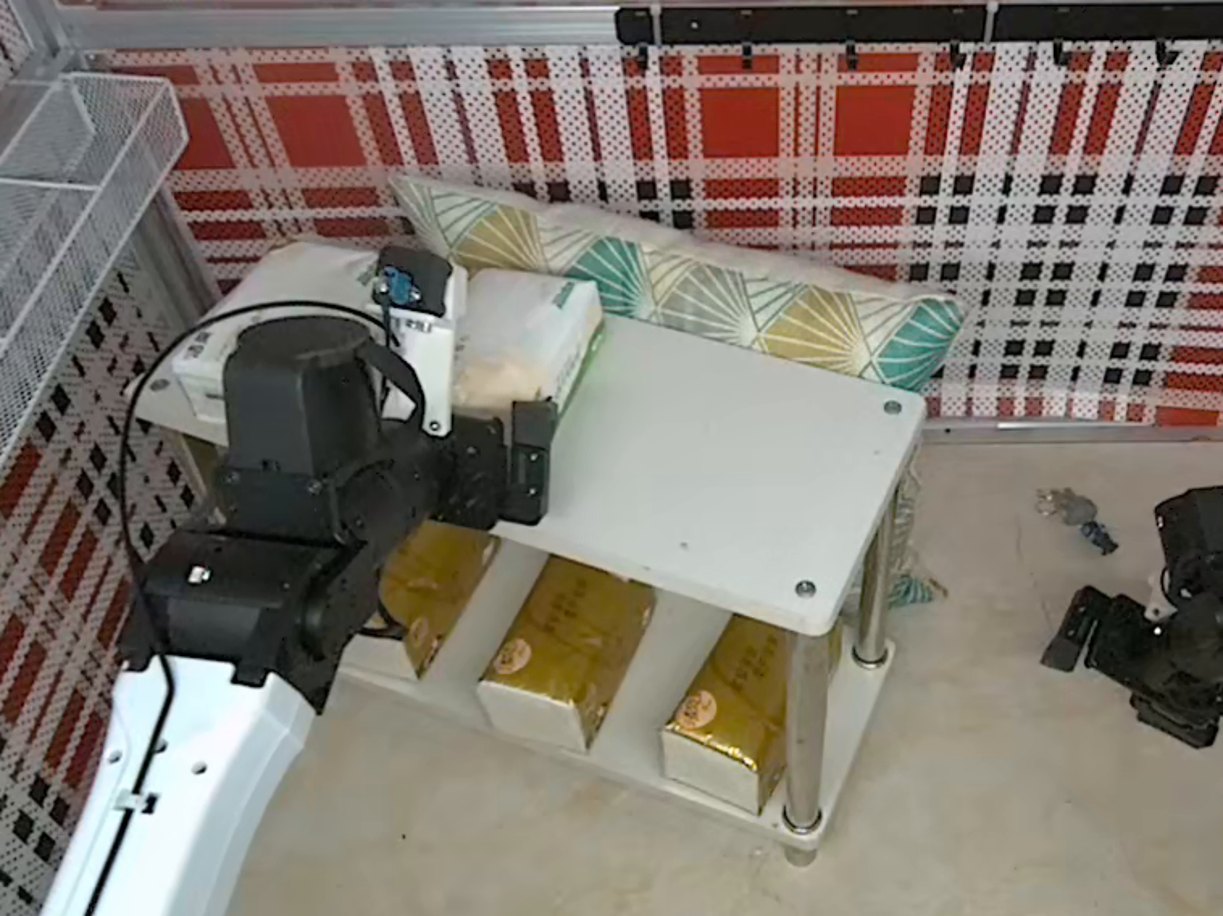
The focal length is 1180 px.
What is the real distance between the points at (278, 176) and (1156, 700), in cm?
86.4
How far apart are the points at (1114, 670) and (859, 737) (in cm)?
20.7
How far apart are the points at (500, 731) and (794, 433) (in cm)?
35.7
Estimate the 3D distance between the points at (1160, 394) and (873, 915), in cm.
66.4
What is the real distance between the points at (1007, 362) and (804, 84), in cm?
39.2
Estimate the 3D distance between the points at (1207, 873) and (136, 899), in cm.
76.5
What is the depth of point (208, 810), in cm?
44.1
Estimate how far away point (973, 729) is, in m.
1.009
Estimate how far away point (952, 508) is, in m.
1.167
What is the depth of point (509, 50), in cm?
96.1
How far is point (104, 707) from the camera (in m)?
0.999
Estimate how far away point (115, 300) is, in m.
1.031
